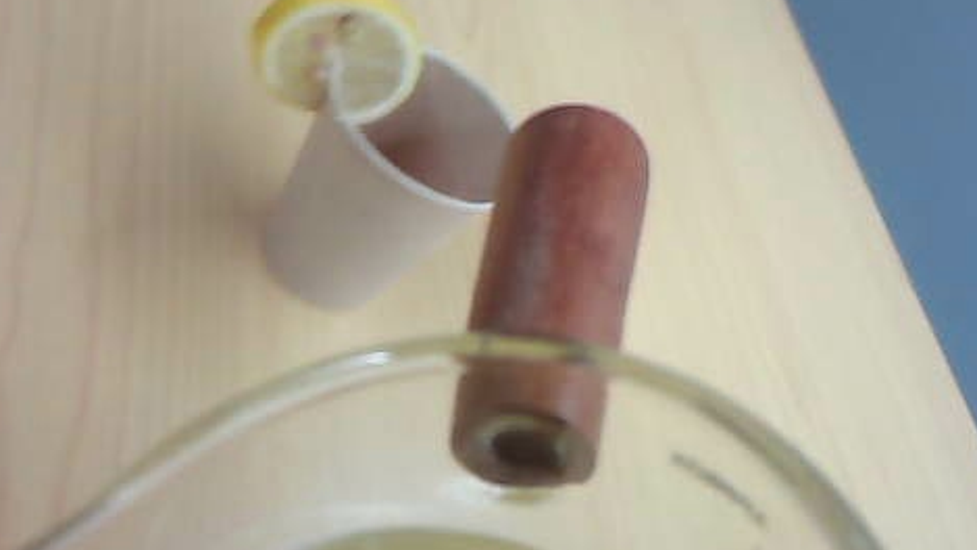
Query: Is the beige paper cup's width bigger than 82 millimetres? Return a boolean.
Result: false
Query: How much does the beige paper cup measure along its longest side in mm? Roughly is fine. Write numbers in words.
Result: one hundred eight millimetres
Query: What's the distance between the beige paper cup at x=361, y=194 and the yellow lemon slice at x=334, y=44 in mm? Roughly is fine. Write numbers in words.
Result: fifty-one millimetres
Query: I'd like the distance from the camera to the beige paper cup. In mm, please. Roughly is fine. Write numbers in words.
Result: three hundred twenty-three millimetres
